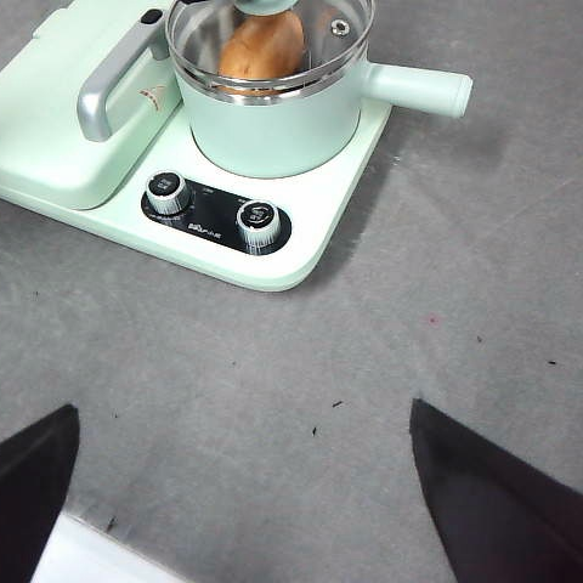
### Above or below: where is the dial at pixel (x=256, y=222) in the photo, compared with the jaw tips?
Above.

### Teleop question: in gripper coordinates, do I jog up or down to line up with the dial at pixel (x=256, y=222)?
Down.

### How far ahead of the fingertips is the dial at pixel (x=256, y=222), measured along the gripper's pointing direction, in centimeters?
30.9 centimeters.

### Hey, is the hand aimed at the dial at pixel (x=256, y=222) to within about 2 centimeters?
No.

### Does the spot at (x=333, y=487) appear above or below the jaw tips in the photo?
Below.

